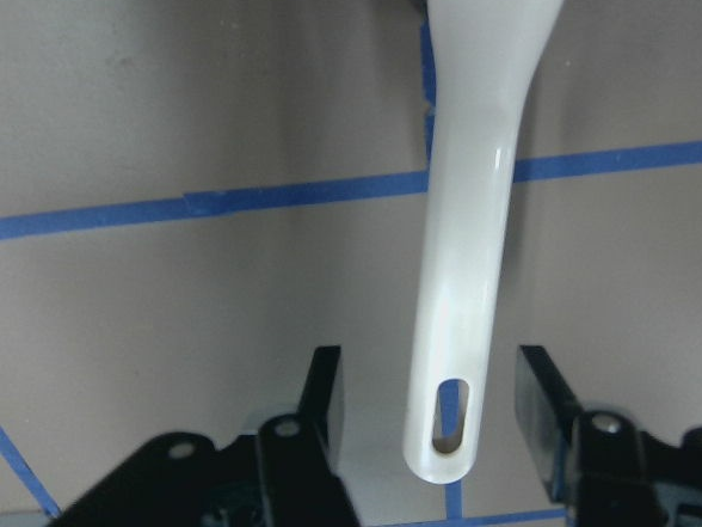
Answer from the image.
> Looking down from my wrist, is the handle off to my left? (yes/no)
no
> depth from camera for the handle
(Unit: m) Digits only.
0.14
